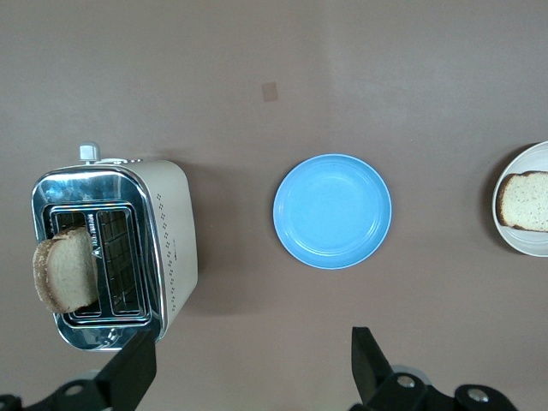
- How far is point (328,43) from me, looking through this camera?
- 53.1 cm
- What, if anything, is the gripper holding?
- Nothing that can be seen.
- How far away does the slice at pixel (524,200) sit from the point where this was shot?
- 54.9 cm
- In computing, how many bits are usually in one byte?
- Eight bits.
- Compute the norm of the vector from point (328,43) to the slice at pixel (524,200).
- 41.7 cm
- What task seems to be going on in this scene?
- Bread seems to be getting moved between a toaster and plates.
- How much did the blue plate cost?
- The photo can't tell.
